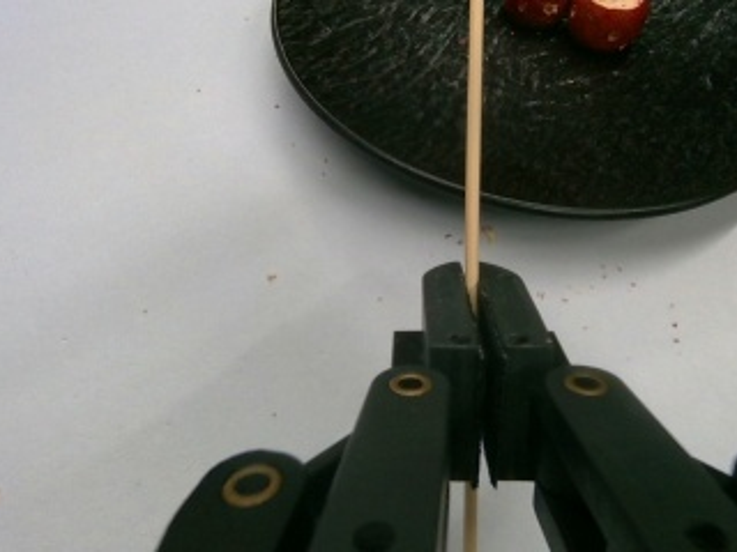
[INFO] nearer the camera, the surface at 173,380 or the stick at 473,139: the stick at 473,139
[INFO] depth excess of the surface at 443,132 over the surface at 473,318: 8.4 cm
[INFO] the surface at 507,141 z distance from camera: 17.0 cm
